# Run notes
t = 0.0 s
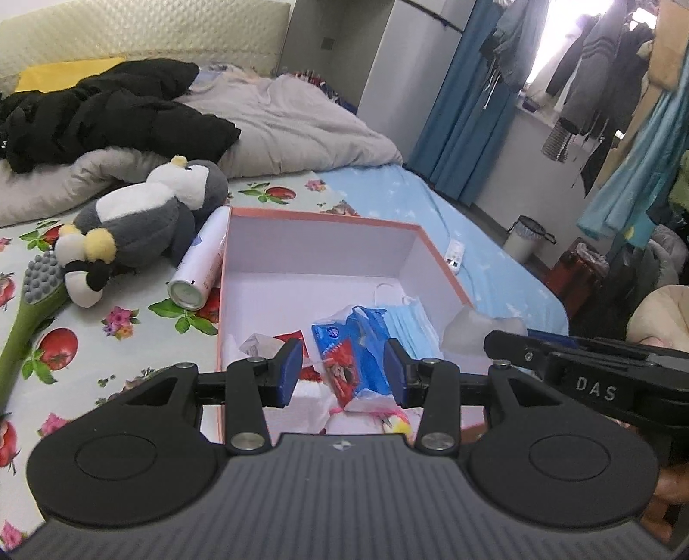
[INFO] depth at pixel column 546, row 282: 152.1 centimetres
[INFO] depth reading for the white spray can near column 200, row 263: 41.6 centimetres
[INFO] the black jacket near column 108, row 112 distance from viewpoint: 46.0 centimetres
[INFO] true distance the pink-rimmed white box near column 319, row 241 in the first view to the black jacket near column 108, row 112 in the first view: 51.8 centimetres
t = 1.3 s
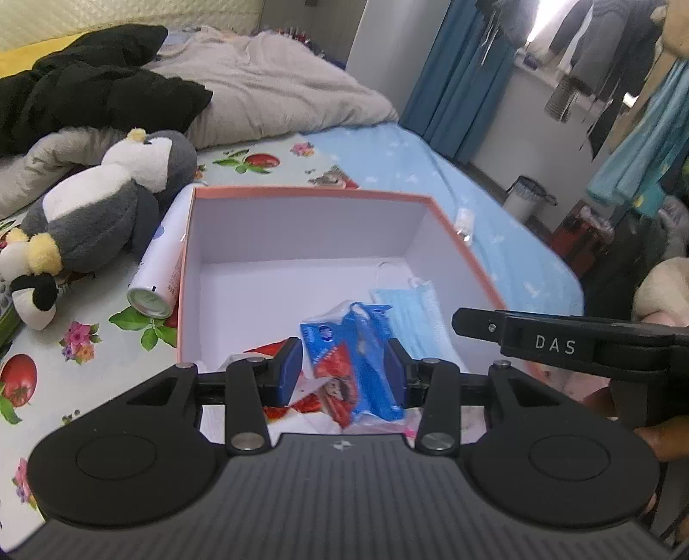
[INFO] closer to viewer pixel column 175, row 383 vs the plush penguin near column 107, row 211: Pixel column 175, row 383
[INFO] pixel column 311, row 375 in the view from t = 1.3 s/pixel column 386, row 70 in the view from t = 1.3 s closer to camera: Pixel column 311, row 375 in the view from t = 1.3 s
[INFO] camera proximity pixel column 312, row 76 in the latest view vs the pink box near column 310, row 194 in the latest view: The pink box near column 310, row 194 in the latest view
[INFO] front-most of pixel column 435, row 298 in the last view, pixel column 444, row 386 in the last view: Pixel column 444, row 386 in the last view
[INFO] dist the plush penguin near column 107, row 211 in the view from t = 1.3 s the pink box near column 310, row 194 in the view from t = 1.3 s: 24.2 centimetres
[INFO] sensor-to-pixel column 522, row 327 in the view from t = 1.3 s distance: 13.7 centimetres
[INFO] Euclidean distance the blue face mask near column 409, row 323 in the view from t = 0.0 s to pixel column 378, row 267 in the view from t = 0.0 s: 11.5 centimetres
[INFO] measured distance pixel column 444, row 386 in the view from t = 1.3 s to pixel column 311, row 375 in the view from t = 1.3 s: 26.0 centimetres
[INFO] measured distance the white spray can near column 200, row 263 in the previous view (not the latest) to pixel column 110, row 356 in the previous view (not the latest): 18.2 centimetres
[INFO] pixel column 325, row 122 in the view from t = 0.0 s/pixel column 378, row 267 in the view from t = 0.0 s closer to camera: Pixel column 378, row 267 in the view from t = 0.0 s
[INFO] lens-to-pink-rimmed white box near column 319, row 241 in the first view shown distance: 49.0 centimetres
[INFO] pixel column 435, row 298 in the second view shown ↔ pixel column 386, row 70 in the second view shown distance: 194.4 centimetres
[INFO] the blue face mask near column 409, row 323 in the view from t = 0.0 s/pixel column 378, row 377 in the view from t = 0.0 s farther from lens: The blue face mask near column 409, row 323 in the view from t = 0.0 s
